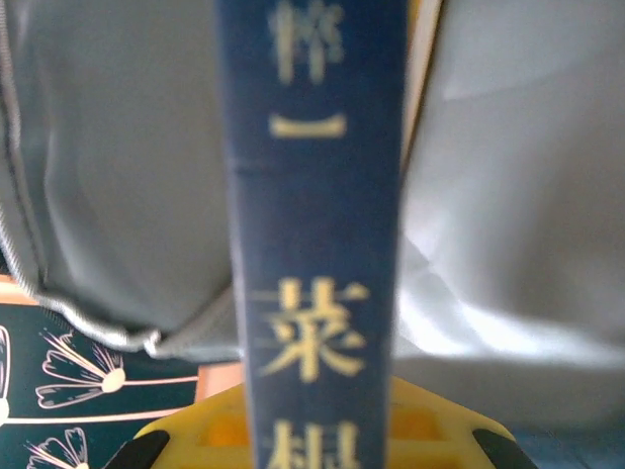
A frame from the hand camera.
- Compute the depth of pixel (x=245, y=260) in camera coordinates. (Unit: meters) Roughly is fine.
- Around 0.04 m.
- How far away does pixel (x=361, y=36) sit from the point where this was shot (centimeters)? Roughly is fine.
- 4 cm, roughly.
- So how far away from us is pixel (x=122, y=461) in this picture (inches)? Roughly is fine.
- I'd say 2 in.
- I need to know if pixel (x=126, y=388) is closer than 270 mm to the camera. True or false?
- False
